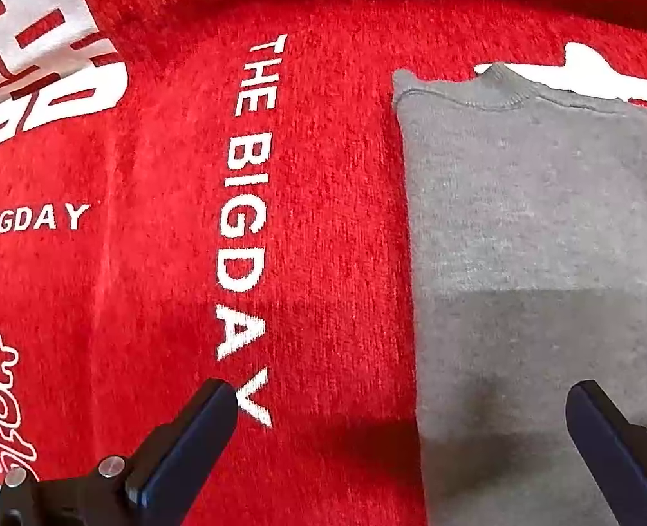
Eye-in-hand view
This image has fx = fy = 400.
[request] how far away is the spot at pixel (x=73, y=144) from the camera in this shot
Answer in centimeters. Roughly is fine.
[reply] ~36 centimeters.
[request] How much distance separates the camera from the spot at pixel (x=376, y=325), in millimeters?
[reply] ~235 millimeters.
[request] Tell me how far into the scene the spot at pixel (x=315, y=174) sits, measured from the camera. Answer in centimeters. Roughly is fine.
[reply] ~27 centimeters.
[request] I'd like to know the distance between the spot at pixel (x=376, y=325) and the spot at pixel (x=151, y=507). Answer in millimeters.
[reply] ~180 millimeters.
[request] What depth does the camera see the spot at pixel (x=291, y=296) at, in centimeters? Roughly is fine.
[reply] ~25 centimeters.
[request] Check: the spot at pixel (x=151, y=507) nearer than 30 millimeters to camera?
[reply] No.
